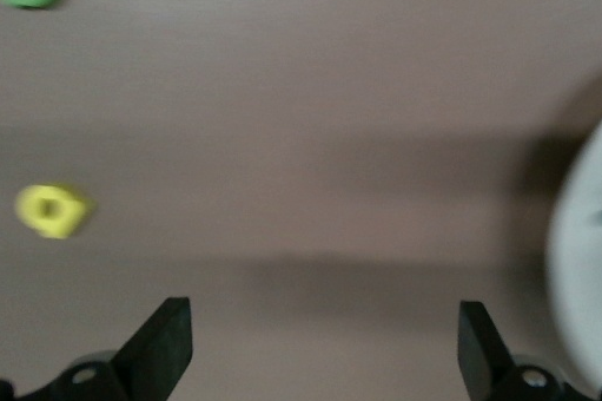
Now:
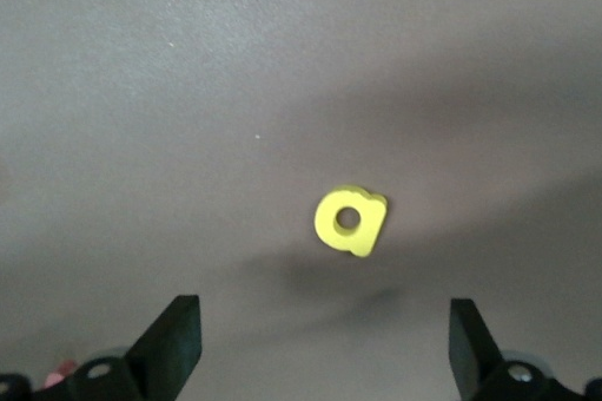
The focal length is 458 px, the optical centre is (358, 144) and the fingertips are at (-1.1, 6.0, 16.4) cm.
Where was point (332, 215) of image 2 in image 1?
[38, 201]
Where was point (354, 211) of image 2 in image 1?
[57, 204]
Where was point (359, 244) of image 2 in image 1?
[57, 228]
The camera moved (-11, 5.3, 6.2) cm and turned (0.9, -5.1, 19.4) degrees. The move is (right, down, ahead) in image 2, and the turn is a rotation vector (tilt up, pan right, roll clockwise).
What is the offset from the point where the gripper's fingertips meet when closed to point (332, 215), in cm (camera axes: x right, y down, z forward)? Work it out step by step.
Same point in image 1: (38, 201)
Lens distortion: small
With the camera's turn undone = (38, 201) rotated by (-0.9, 5.1, -19.4) degrees = (129, 297)
Parallax in x = 129 - 332 = -203 px
Pixels from centre = 129 - 358 = -229 px
Depth = (focal length × move right - pixels from centre × move ahead) / parallax = (458 × (-11) - (-229) × 6.2) / (-203) = (-5038 - (-1419.8)) / (-203) = -3618.2 / (-203) = 17.8 cm
Right of the camera = (x - centre x) × depth / focal length = (332 - 358) × 17.8 / 458 = -1.0 cm
Down from the camera = (y - centre y) × depth / focal length = (215 - 144) × 17.8 / 458 = 2.8 cm
From the fingertips = (right, down, depth) - fingertips = (-1.0, 2.8, 17.8) - (-1.1, 6.0, 16.4) = (0.1, -3.2, 1.4) cm
Between the fingers? no
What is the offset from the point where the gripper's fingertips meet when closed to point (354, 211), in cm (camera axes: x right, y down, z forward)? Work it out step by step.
Same point in image 1: (57, 204)
Lens distortion: small
With the camera's turn undone = (57, 204) rotated by (-0.9, 5.1, -19.4) degrees = (146, 294)
Parallax in x = 146 - 354 = -208 px
Pixels from centre = 146 - 358 = -212 px
Depth = (focal length × move right - pixels from centre × move ahead) / parallax = (458 × (-11) - (-212) × 6.2) / (-208) = (-5038 - (-1314.4)) / (-208) = -3723.6 / (-208) = 17.9 cm
Right of the camera = (x - centre x) × depth / focal length = (354 - 358) × 17.9 / 458 = -0.2 cm
Down from the camera = (y - centre y) × depth / focal length = (211 - 144) × 17.9 / 458 = 2.6 cm
From the fingertips = (right, down, depth) - fingertips = (-0.2, 2.6, 17.9) - (-1.1, 6.0, 16.4) = (0.9, -3.4, 1.5) cm
Between the fingers? no
